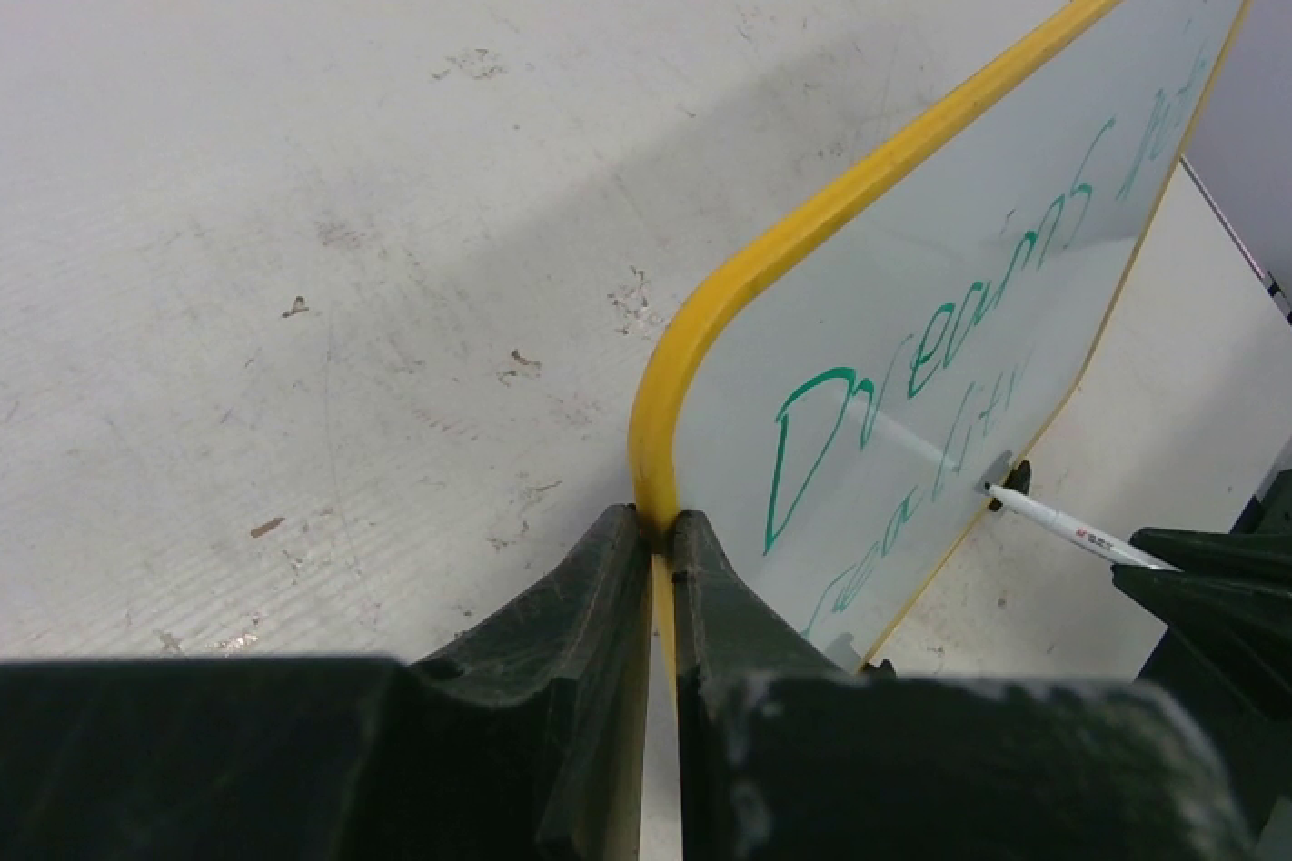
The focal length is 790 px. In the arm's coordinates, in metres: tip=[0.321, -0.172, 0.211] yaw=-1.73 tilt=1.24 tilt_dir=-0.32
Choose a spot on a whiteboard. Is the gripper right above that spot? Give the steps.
Whiteboard: pixel (1011, 262)
Where the gripper would land: (468, 614)
Error right in the picture ~ 0.124 m
Error up in the picture ~ 0.098 m
Picture right, in the arm's axes = (cos(yaw), sin(yaw)) = (cos(-1.73), sin(-1.73)) = (-0.159, -0.987)
Picture up, in the arm's axes = (-sin(yaw), cos(yaw)) = (0.987, -0.159)
Move = error right * picture right + error up * picture up = 0.124 * (-0.159, -0.987) + 0.098 * (0.987, -0.159) = (0.077, -0.138) m
Target = tip + move = (0.321, -0.172) + (0.077, -0.138) = (0.398, -0.310) m
Length of the move = sqrt(0.077**2 + (-0.138)**2) = 0.158 m
Lined up (within 0.02 m)? 0.158 >= 0.02, so no
